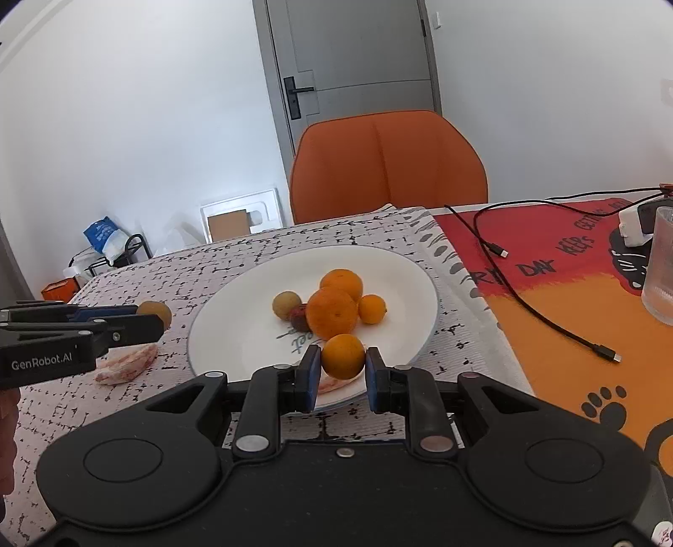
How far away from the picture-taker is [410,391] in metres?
0.082

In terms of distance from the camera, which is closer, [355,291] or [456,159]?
[355,291]

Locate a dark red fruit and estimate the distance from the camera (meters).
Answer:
(300, 317), 0.262 meters

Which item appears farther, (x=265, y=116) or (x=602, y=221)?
(x=265, y=116)

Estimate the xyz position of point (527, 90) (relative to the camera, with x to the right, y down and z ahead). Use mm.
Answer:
(571, -589, 734)

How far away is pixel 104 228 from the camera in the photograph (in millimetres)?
1517

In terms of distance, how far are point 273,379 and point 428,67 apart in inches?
69.72

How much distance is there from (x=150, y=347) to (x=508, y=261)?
0.400 m

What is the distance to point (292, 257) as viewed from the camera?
1.074ft

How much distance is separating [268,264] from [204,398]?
0.850ft

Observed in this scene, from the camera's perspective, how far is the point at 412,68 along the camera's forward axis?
1.358 metres

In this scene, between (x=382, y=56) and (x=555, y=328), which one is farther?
(x=382, y=56)

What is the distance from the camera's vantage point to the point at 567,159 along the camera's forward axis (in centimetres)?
66.8

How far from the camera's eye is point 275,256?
1.348ft

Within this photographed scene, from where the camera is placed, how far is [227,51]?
1.244 meters

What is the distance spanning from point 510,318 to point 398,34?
5.413ft

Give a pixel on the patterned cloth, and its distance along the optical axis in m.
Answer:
(168,278), 0.422 m

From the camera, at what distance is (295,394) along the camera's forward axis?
0.289ft

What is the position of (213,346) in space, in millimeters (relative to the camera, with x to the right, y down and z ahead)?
(-109, 56, 239)
